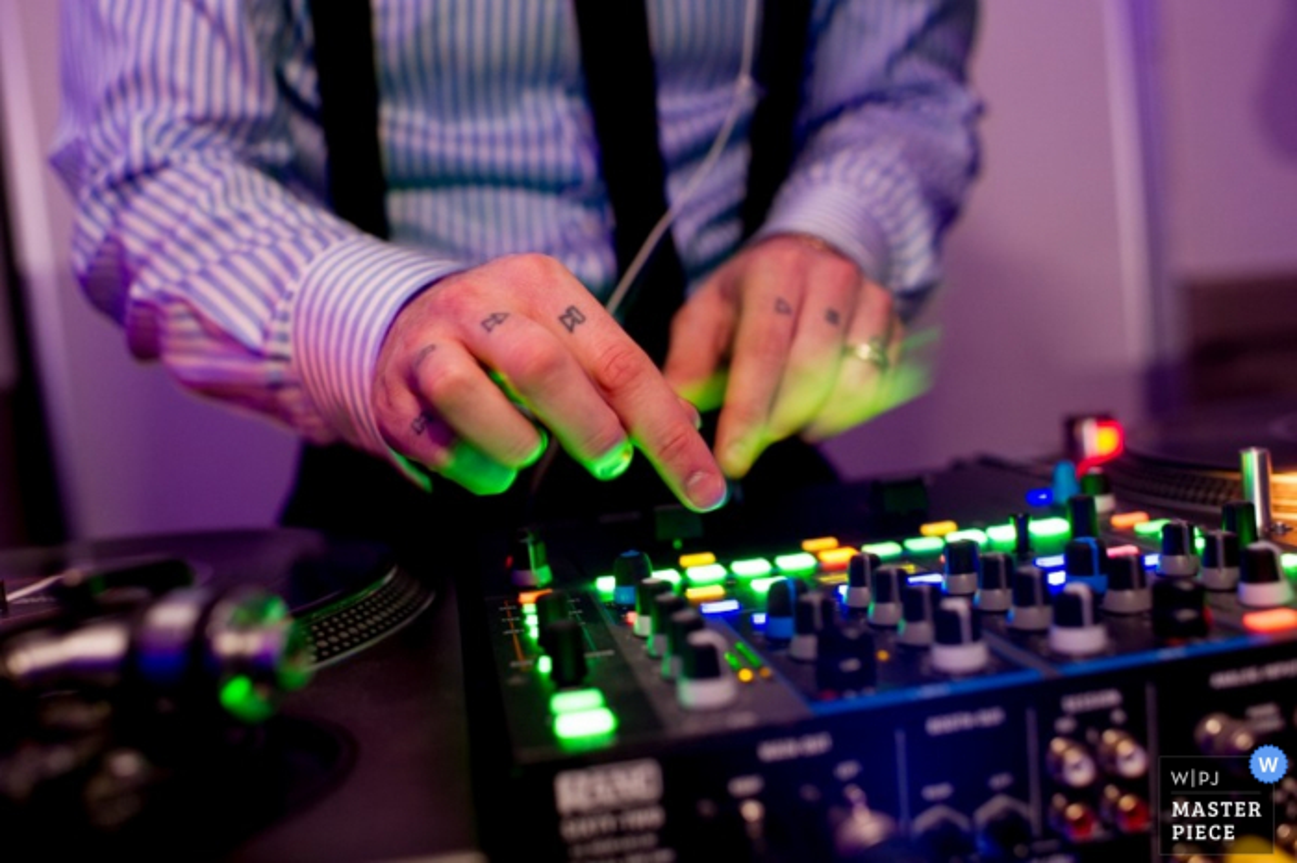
<question>How broad is the mixer knob located at (958, 639)? I need it in meters.</question>
<answer>0.015 metres.</answer>
<question>What's the distance to the mixer knob located at (958, 639) from the camera position? I need it in meters.</question>
<answer>0.540 metres.</answer>
<question>Can you tell how far the shirt cuff located at (354, 326) is from the camera? I need it in meters.</question>
<answer>0.724 metres.</answer>
<question>I need the length of the mixer knob located at (958, 639). I need it in meters.</question>
<answer>0.024 metres.</answer>
